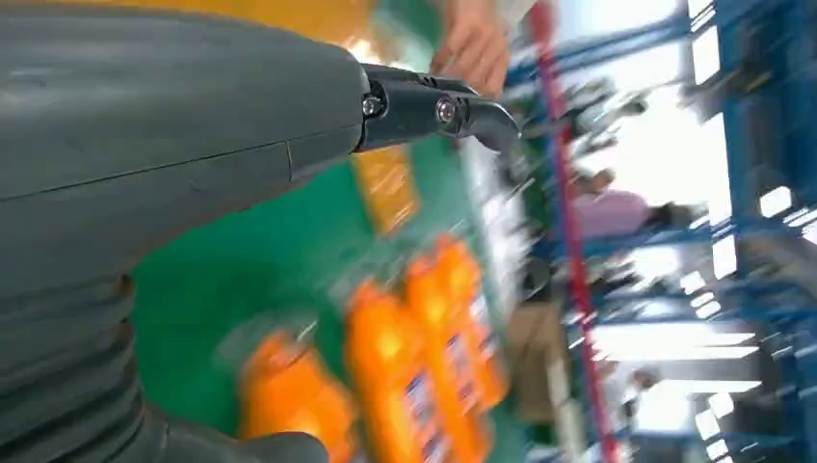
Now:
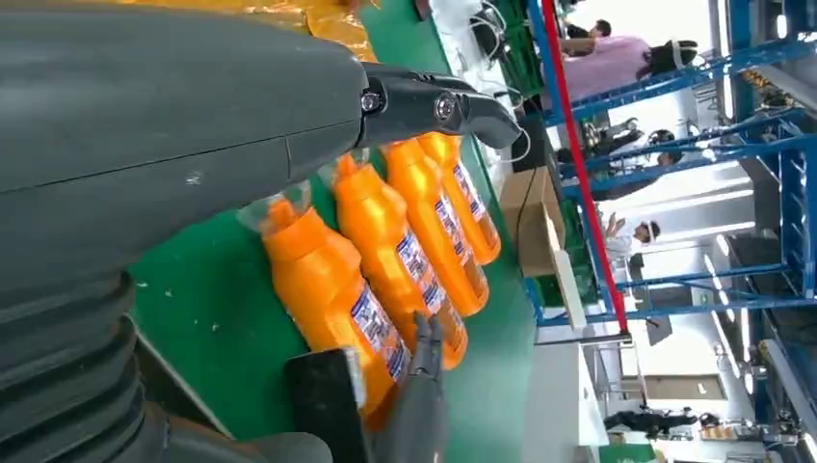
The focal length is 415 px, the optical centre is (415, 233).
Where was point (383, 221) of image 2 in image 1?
[395, 360]
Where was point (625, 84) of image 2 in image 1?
[627, 231]
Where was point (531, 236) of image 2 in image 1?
[532, 373]
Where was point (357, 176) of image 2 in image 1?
[376, 307]
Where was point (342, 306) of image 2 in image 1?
out of view
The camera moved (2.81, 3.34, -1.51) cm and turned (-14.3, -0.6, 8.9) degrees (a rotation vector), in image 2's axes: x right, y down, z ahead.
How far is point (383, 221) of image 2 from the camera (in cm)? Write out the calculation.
In image 1: (395, 360)
Lens distortion: small
Without the rotation = (395, 360) rotated by (14.3, 0.6, -8.9) degrees = (411, 254)
Disparity in y = 254 - 221 = 33 px
Pixels from centre = 254 - 233 = 21 px
Depth = (focal length * move down - pixels from centre * move ahead) / disparity = (415 * 3.34 - 21 * (-1.51)) / 33 = (1386.1 - (-31.71)) / 33 = 1417.81 / 33 = 43.0 cm
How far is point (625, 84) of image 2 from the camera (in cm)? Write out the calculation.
In image 1: (627, 231)
Lens distortion: small
Without the rotation = (627, 231) rotated by (14.3, 0.6, -8.9) degrees = (631, 90)
Disparity in x = 631 - 625 = 6 px, too small to triangulate
Depth: about 216.4 cm
